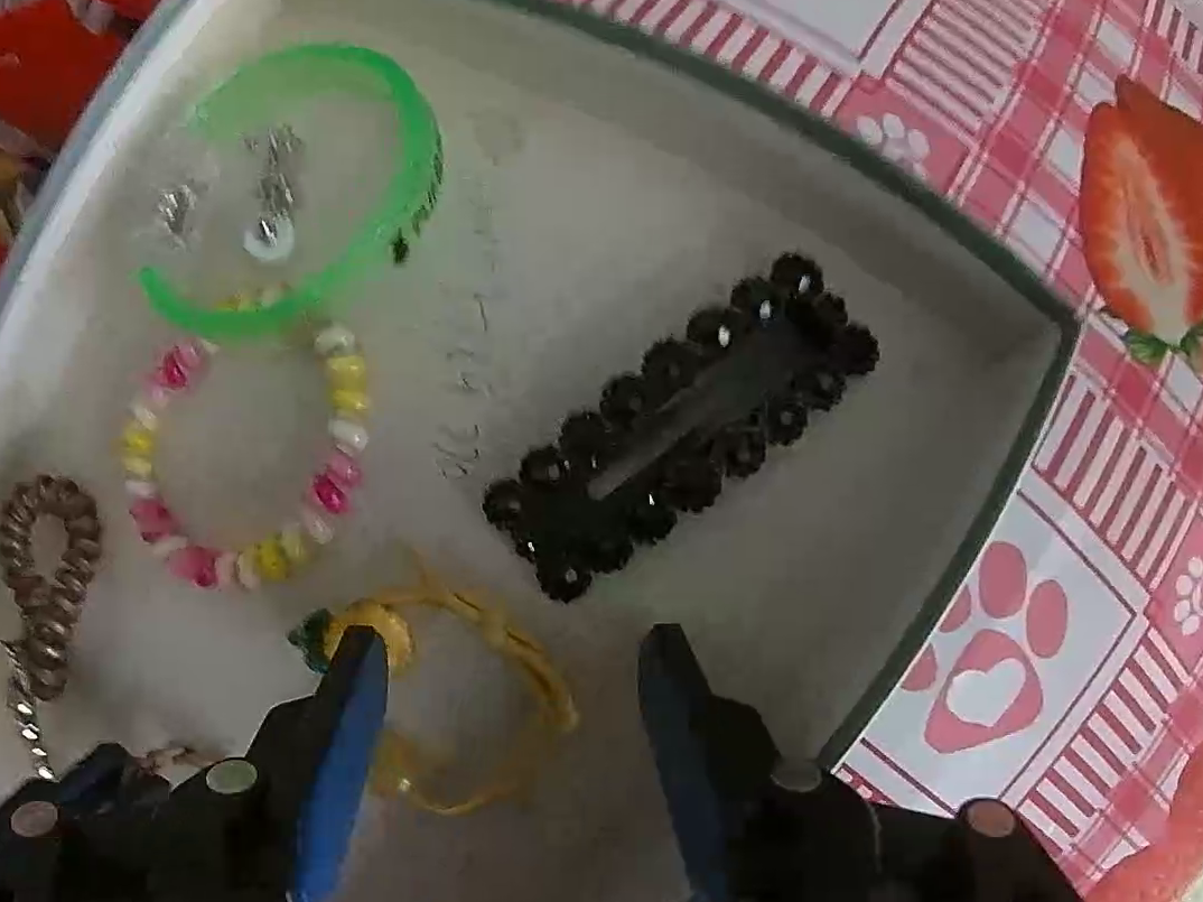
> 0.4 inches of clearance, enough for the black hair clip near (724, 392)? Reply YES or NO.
NO.
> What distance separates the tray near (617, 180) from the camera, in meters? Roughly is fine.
0.13 meters.
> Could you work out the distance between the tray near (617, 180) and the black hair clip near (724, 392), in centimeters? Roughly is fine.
5 centimeters.
